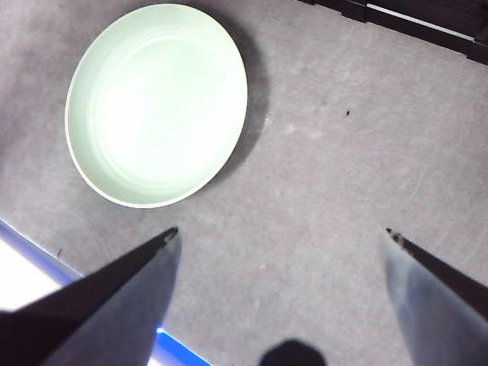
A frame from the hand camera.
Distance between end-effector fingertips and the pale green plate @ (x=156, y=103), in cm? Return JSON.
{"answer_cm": 32.1}
